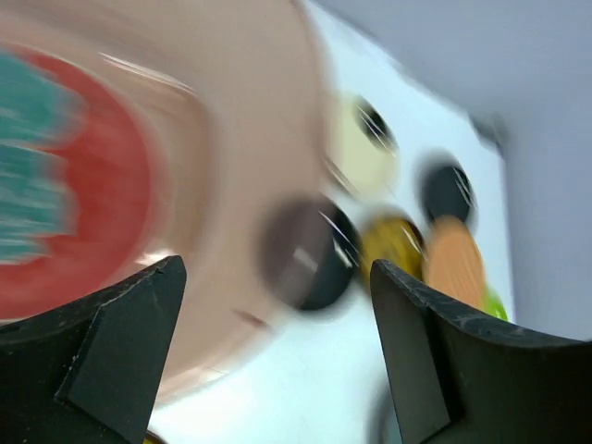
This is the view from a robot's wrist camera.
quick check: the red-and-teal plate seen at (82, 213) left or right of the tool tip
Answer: Left, that's it.
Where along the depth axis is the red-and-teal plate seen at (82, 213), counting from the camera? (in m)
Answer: It's about 0.317m away.
